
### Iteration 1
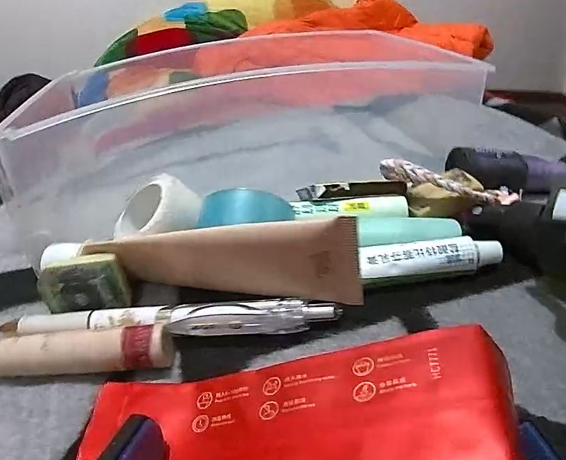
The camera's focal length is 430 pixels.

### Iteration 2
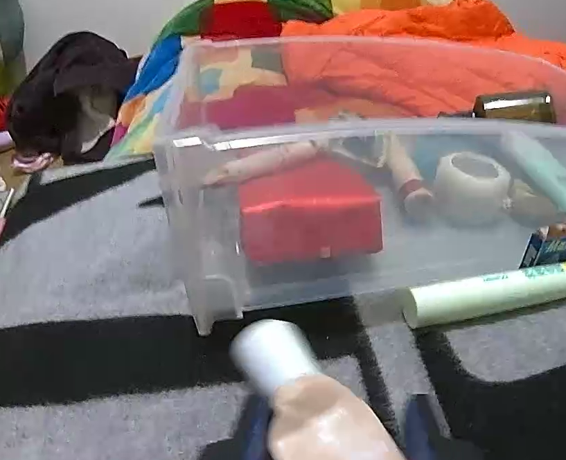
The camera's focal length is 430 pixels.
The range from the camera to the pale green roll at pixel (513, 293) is 14.6 cm.
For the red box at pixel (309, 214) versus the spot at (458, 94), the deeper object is the spot at (458, 94).
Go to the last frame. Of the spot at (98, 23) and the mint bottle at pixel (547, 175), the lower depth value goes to the mint bottle at pixel (547, 175).
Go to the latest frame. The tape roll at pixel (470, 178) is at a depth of 13.7 cm.
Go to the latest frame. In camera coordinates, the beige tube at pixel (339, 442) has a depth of 10.1 cm.
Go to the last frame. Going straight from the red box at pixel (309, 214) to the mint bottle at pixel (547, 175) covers 9.4 cm.
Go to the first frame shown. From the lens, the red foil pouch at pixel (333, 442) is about 8.9 cm away.
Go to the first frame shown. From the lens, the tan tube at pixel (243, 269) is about 14.9 cm away.
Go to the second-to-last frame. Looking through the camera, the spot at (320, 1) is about 90.6 cm away.
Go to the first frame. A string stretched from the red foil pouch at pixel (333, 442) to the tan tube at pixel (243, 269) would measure 7.4 cm.
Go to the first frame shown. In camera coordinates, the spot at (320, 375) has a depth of 10.5 cm.
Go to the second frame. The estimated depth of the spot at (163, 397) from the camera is 13.0 cm.
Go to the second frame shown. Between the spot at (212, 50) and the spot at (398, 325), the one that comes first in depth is the spot at (398, 325).
